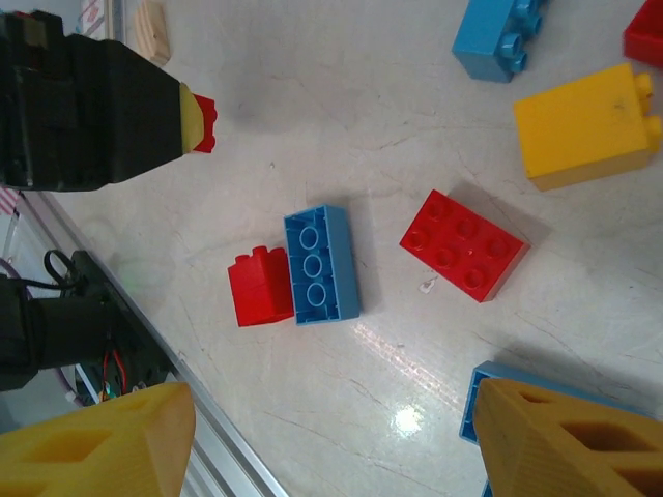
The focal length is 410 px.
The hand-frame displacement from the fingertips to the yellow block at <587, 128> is 9.2 cm right, 4.8 cm up and 8.2 cm forward.
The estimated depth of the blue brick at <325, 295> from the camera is 22.1 cm.
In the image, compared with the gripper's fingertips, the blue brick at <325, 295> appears higher.
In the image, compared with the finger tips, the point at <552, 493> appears lower.
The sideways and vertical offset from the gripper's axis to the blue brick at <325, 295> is 0.3 cm left and 4.7 cm down.
